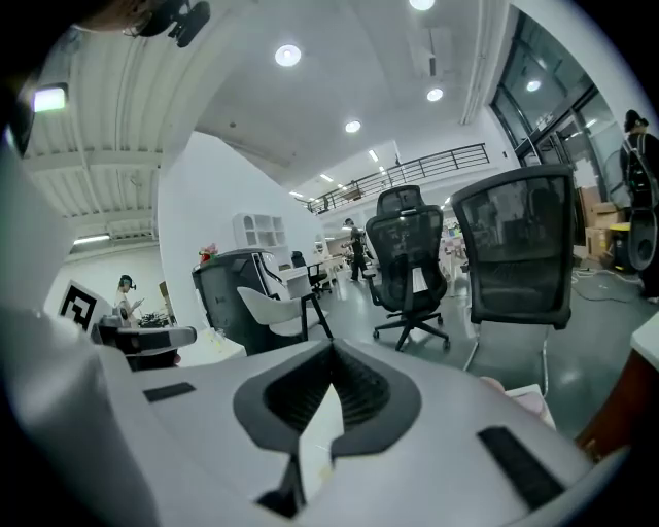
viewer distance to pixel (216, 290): 1.09m.
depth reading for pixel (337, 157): 5.88m.
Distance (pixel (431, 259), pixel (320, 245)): 3.89m.
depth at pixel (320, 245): 4.66m.
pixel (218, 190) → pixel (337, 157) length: 5.33m.
